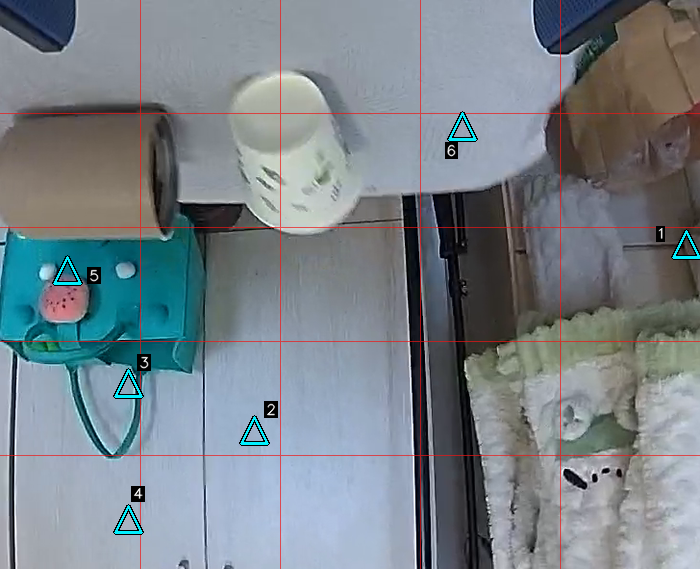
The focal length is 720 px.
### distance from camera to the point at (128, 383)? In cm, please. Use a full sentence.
The point at (128, 383) sits 108.9 cm from the camera.

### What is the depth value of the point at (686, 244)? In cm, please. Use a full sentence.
Seen from the camera, the point at (686, 244) lies at a depth of 120.1 cm.

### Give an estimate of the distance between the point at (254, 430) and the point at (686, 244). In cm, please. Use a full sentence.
A string stretched from the point at (254, 430) to the point at (686, 244) would measure 81.6 cm.

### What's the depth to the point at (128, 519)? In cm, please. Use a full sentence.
The point at (128, 519) lies at roughly 105.1 cm from the camera.

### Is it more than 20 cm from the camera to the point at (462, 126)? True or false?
True

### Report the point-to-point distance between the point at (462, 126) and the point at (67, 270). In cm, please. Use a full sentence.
The straight-line distance between the point at (462, 126) and the point at (67, 270) is 69.6 cm.

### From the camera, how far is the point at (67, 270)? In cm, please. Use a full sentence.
The distance from the camera to the point at (67, 270) is 94.4 cm.

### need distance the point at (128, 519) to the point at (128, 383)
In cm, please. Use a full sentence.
The point at (128, 519) and the point at (128, 383) sit about 21.7 cm from each other.

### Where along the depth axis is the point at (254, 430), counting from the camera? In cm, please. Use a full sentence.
From where the picture was taken, the point at (254, 430) is about 107.1 cm away.

